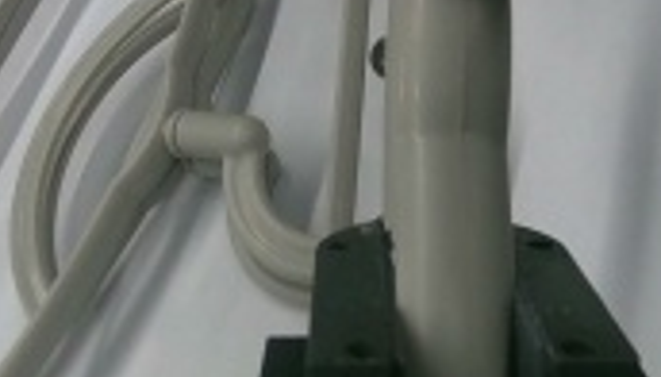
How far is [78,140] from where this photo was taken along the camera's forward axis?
0.882ft

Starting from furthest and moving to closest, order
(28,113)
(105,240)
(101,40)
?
(28,113) → (101,40) → (105,240)

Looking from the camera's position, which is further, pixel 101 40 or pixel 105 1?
pixel 105 1

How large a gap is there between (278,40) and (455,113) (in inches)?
7.04

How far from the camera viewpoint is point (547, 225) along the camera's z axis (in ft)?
0.64

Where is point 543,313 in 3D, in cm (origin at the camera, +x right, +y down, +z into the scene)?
(2.2, 1.3, 8.4)

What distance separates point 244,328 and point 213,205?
4.2 cm

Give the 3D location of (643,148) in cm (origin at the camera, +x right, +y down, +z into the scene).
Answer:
(7.4, -0.9, 19.4)

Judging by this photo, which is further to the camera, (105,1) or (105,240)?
(105,1)

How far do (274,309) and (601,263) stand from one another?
83 millimetres

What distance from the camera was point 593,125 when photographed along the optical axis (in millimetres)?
202

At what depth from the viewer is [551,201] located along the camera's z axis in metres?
0.20

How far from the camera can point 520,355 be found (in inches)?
3.33

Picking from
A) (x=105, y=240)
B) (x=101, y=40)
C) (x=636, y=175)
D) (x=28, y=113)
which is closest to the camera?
(x=636, y=175)

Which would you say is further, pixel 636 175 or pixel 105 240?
pixel 105 240

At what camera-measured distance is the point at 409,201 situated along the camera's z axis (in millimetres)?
94

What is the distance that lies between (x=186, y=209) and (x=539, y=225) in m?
0.10

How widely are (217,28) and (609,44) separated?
11.6 cm

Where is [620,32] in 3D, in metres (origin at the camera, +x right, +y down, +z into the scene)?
(0.074, -0.040, 0.213)

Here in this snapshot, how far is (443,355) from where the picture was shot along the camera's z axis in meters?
0.09

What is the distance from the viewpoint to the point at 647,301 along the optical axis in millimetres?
175

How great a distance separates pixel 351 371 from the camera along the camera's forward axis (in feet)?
0.25
